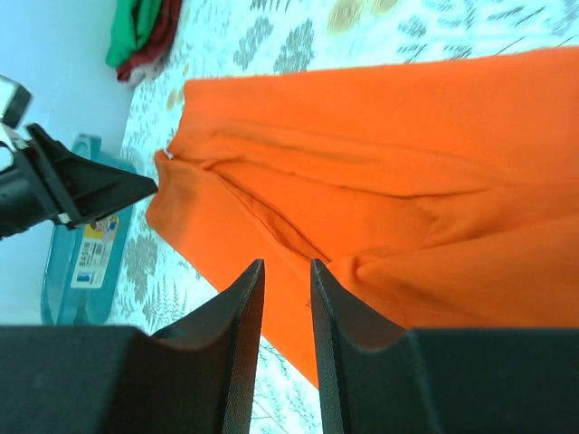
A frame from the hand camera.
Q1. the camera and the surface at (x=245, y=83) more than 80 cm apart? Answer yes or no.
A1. no

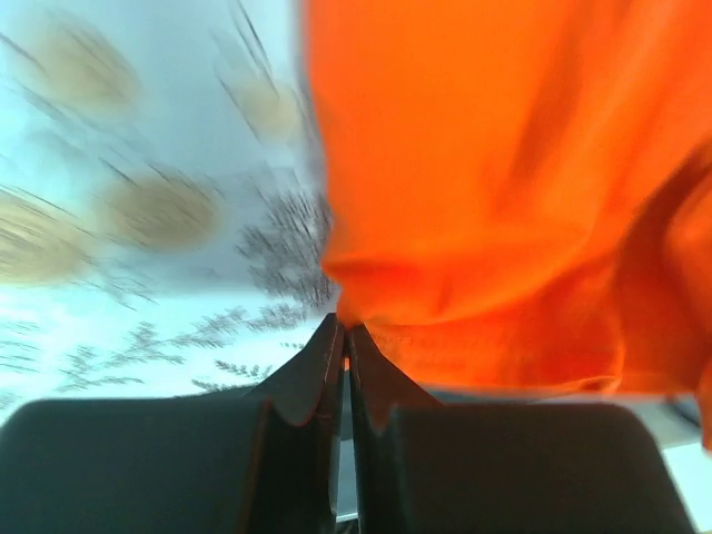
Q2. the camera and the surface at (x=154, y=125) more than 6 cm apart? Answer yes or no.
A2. yes

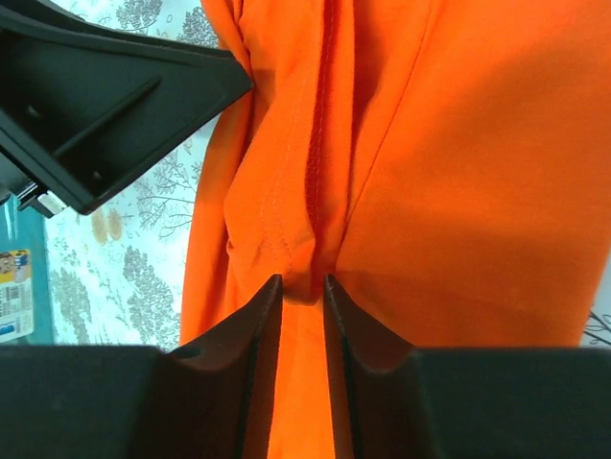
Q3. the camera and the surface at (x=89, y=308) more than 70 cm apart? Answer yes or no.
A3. no

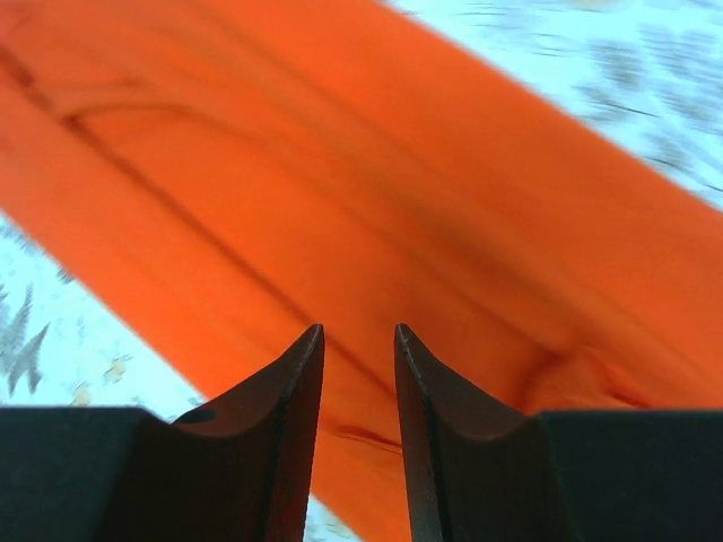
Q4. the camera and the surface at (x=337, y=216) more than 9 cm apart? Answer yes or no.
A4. yes

